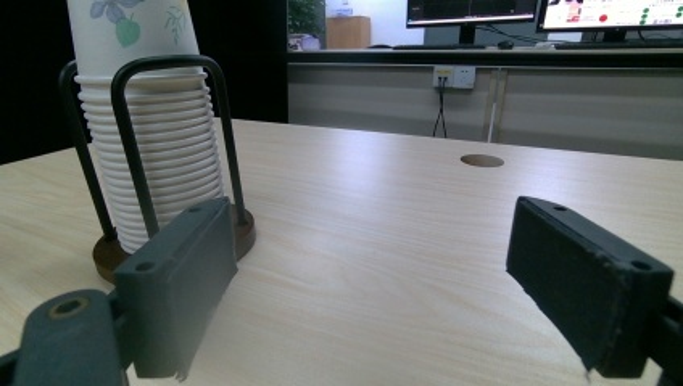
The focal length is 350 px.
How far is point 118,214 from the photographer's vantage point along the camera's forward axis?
8.47 inches

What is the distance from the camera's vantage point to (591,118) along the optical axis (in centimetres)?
129.5

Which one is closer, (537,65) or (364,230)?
(364,230)

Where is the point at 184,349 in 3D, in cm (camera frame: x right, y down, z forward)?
(-3.1, 3.2, 7.0)

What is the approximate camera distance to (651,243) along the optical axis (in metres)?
0.244

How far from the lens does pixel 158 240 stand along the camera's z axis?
0.247ft

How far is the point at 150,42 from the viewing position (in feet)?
0.612

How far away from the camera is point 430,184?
353 millimetres

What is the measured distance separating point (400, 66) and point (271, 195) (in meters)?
1.370

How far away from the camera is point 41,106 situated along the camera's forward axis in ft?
2.859

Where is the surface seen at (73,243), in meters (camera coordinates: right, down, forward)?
(-0.202, 0.039, 0.262)

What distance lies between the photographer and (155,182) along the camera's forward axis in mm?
202

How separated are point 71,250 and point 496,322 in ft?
0.945

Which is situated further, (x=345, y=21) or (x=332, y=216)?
(x=345, y=21)

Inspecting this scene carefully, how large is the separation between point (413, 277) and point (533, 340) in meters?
0.071

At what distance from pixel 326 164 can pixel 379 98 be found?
1299mm

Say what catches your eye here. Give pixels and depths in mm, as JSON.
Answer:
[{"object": "wall socket", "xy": [456, 76], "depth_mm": 1447}]

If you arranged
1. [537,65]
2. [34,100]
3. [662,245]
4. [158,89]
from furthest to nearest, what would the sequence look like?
[537,65], [34,100], [662,245], [158,89]
